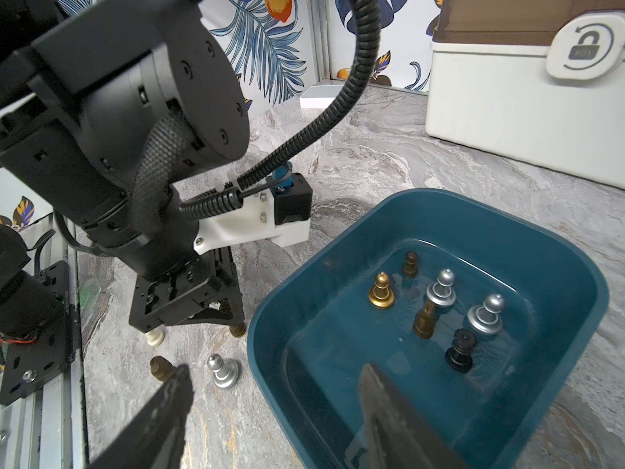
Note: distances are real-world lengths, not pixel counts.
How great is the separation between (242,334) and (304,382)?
7.8 centimetres

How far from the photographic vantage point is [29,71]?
0.283 feet

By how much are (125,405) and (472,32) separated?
1.822 ft

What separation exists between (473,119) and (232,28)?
553 mm

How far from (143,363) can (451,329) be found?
1.012ft

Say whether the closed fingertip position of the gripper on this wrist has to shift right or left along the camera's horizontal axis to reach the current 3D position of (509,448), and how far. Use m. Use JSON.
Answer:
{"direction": "right", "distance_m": 0.111}

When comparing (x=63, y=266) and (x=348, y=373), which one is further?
(x=63, y=266)

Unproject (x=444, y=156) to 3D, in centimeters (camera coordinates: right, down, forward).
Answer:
(19.9, -11.2, 43.2)

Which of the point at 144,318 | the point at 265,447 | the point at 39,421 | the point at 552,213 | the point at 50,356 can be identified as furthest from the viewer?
the point at 552,213

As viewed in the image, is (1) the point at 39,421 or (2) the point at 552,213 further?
(2) the point at 552,213

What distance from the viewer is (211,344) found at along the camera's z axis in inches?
10.59

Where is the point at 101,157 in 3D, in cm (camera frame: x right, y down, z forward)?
(-9.1, -3.1, 10.1)

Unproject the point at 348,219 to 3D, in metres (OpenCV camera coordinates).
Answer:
(0.046, -0.019, 0.366)

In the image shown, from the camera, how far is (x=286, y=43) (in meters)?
0.705

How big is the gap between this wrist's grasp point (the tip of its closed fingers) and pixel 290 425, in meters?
0.091

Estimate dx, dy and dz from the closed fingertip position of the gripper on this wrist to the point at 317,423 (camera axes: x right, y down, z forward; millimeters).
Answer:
(15, 93, 121)

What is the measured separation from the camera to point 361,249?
0.945ft

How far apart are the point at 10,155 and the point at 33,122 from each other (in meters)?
0.018

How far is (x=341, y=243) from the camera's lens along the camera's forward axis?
26.0 cm

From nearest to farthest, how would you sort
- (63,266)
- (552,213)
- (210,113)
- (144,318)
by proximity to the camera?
(210,113) → (144,318) → (552,213) → (63,266)

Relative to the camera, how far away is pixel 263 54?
676 millimetres

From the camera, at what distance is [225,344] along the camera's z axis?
0.878 feet

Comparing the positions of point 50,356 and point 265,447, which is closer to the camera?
point 265,447

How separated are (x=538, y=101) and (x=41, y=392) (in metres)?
0.642

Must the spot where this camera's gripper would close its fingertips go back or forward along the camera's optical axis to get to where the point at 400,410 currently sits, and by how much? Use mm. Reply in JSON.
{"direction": "back", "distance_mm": 17}

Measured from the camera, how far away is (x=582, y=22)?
0.905 ft

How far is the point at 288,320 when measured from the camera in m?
0.251
